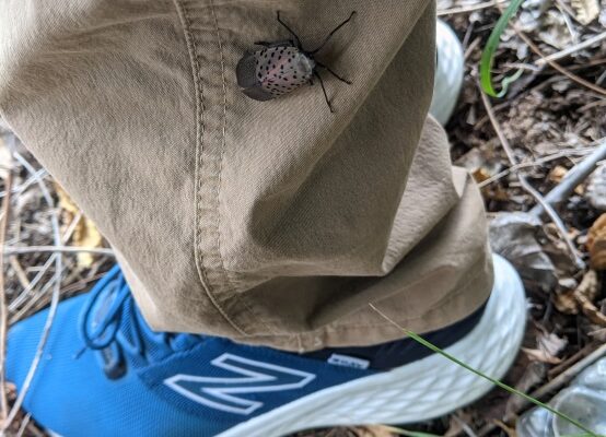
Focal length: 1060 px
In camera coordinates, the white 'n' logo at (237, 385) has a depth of 20.7 inches.
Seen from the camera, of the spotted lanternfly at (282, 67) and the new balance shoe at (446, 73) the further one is the new balance shoe.
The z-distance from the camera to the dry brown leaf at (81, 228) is 26.5 inches.
